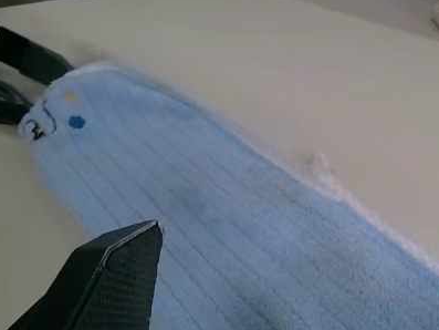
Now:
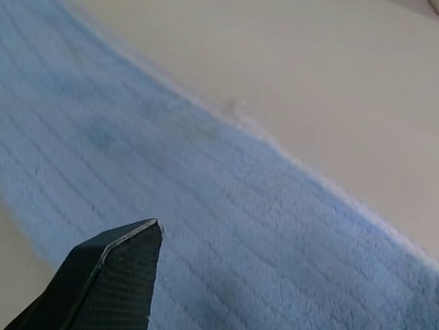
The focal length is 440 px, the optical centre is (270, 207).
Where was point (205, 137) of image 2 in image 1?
[287, 201]
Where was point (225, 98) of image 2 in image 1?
[302, 158]
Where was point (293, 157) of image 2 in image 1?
[372, 217]
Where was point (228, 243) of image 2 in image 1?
[316, 310]
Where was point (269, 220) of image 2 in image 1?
[353, 286]
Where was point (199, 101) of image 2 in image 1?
[279, 163]
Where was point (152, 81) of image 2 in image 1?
[235, 146]
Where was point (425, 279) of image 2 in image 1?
out of view
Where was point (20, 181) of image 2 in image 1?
hidden
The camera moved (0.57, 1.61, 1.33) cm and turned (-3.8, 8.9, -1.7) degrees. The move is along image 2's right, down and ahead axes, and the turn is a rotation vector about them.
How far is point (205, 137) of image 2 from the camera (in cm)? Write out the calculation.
Match in image 1: (287, 201)
Lens distortion: small
With the camera's turn undone = (287, 201) rotated by (3.8, -8.9, 1.7) degrees = (219, 171)
Parallax in y = 171 - 137 = 34 px
Pixels from centre = 171 - 207 = -36 px
Depth = (focal length * move down - pixels from centre * move ahead) / parallax = (440 * 1.61 - (-36) * 1.33) / 34 = (708.4 - (-47.88)) / 34 = 756.28 / 34 = 22.2 cm
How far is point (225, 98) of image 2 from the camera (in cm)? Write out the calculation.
Match in image 1: (302, 158)
Lens distortion: small
With the camera's turn undone = (302, 158) rotated by (3.8, -8.9, 1.7) degrees = (235, 128)
Parallax in y = 128 - 98 = 30 px
Pixels from centre = 128 - 207 = -79 px
Depth = (focal length * move down - pixels from centre * move ahead) / parallax = (440 * 1.61 - (-79) * 1.33) / 30 = (708.4 - (-105.07)) / 30 = 813.47 / 30 = 27.1 cm
